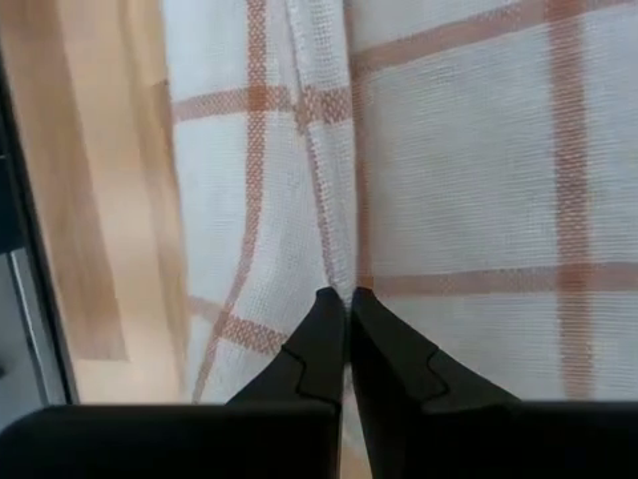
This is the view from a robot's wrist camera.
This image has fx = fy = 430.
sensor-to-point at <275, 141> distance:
13.9 centimeters
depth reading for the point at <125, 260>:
19.3 centimeters
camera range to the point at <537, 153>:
11.0 centimeters
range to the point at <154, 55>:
16.3 centimeters
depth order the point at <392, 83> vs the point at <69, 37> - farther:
the point at <69, 37>
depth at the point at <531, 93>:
10.8 centimeters
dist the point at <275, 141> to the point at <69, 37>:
12.0 centimeters
